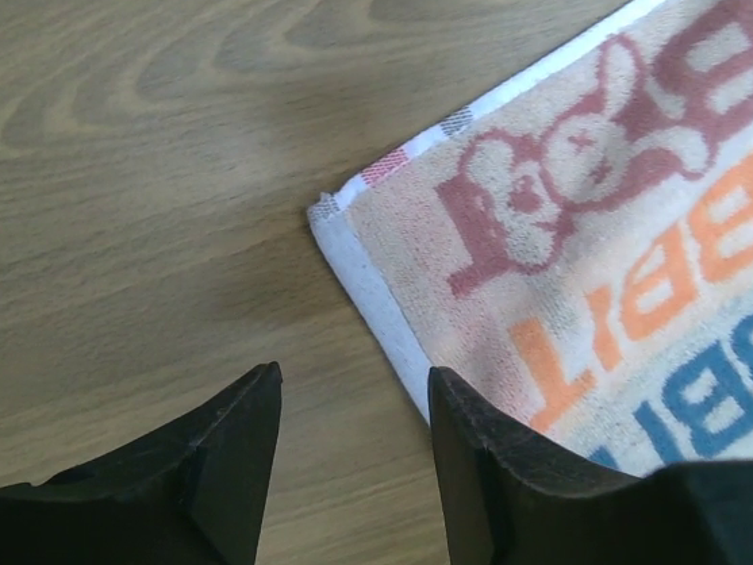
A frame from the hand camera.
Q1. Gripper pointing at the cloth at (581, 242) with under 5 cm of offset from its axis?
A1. no

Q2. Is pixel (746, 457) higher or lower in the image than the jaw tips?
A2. lower

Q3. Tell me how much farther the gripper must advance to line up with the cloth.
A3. roughly 6.1 cm

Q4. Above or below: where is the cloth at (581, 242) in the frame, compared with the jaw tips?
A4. above

